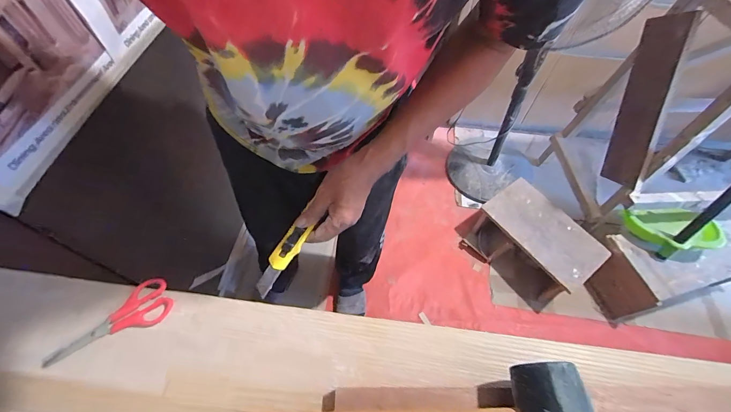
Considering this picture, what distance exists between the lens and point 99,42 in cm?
52.9

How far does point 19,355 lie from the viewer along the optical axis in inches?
13.63

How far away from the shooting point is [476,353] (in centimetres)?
34.9

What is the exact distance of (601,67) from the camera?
3.793ft

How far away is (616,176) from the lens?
983mm

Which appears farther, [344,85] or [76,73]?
[76,73]

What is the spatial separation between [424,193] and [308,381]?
1.223m

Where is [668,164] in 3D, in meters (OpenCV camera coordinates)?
(0.864, -0.117, 0.907)

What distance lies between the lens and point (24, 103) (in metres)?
0.439

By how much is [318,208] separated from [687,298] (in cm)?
134.6

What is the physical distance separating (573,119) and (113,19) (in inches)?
57.01

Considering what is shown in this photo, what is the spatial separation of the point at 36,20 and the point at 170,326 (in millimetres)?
466

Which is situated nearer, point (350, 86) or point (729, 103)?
point (350, 86)

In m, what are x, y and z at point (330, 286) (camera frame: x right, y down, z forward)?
(-0.136, 0.316, 1.253)

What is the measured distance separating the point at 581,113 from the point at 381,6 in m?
1.320

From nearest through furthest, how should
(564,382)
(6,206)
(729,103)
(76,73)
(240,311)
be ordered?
1. (564,382)
2. (240,311)
3. (6,206)
4. (76,73)
5. (729,103)

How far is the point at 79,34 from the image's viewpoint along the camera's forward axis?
1.632 feet

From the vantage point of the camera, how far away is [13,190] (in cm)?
44.1

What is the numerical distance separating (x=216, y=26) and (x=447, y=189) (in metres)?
1.357

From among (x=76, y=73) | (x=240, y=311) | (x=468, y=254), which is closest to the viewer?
(x=240, y=311)

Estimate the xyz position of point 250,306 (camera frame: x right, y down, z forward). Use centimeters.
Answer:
(-13.6, 11.8, 37.4)

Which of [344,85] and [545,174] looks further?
[545,174]

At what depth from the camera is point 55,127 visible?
1.588 ft
